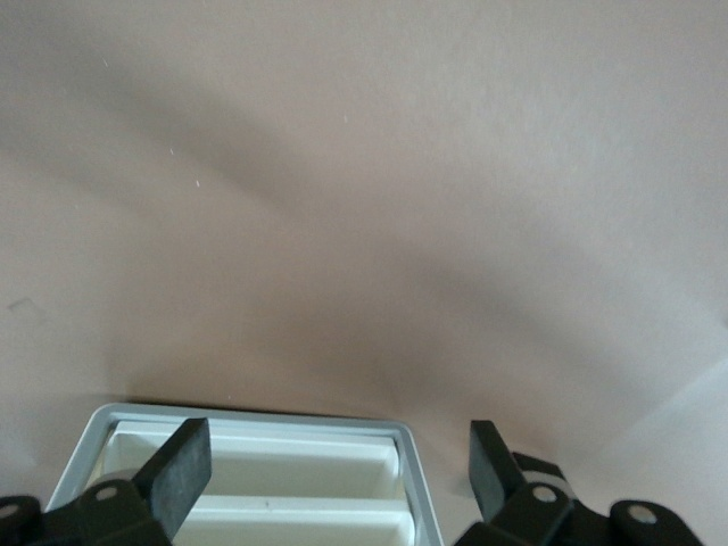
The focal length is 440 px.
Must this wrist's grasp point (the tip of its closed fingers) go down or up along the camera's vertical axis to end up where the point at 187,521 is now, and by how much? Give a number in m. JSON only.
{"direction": "down", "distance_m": 0.125}

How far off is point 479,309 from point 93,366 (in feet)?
1.09

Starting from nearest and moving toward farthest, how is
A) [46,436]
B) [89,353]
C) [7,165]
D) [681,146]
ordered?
[7,165] < [681,146] < [89,353] < [46,436]

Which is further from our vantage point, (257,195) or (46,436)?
(46,436)

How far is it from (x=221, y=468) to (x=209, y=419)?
0.06 m

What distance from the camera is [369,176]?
1.025ft

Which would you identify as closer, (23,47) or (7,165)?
(23,47)

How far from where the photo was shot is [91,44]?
0.25m

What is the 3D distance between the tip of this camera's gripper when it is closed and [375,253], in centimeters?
19.8

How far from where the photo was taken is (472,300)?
37.8cm

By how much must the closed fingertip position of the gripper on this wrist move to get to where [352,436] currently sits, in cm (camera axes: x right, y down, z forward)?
(-0.5, 9.0, 26.0)

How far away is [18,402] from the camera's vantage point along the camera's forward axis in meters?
0.38

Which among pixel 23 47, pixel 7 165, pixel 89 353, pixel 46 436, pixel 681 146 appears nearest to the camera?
pixel 23 47

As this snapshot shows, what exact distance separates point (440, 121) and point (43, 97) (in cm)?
24.8

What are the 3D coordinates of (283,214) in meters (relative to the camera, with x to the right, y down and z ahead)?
(-0.061, -0.046, 0.320)

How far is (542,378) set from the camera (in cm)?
43.5

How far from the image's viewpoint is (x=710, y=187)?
34.7 cm

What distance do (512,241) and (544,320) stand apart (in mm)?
92

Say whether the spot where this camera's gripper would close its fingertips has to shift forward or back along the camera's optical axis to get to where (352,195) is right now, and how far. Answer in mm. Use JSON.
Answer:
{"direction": "forward", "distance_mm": 154}

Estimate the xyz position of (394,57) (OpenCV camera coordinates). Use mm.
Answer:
(17, -138, 275)

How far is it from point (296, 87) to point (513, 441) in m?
0.42

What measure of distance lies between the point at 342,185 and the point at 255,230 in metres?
0.07

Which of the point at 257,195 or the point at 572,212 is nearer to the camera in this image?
the point at 257,195

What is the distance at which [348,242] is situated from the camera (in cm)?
33.7

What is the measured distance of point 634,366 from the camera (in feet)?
1.45

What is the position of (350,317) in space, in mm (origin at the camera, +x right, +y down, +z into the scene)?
(-14, 34, 373)

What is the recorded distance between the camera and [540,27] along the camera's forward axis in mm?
276
